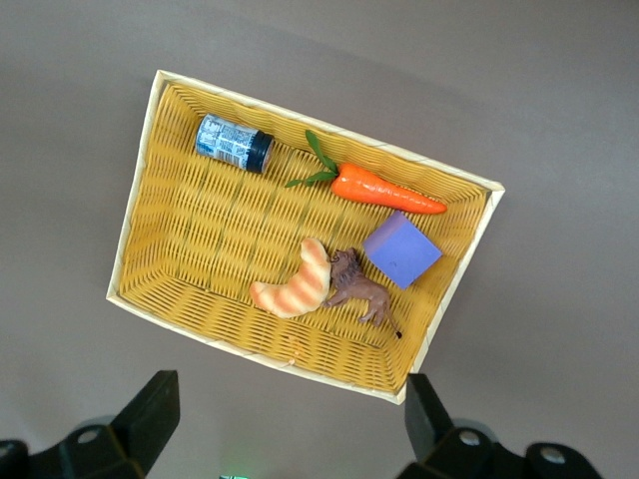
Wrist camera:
Query: What's the z-distance of the jar located at (232, 143) from the camera?
A. 200 mm B. 424 mm C. 94 mm D. 45 mm
Result: B. 424 mm
Query: Give me the range from the camera to the spot at pixel (106, 386).
A. 309 mm B. 567 mm
Result: B. 567 mm
Query: Say the depth of the spot at pixel (592, 413).
A. 539 mm B. 281 mm
Result: A. 539 mm
Query: How far does the camera sit from the spot at pixel (607, 138)?
A. 459 mm B. 274 mm
Result: A. 459 mm
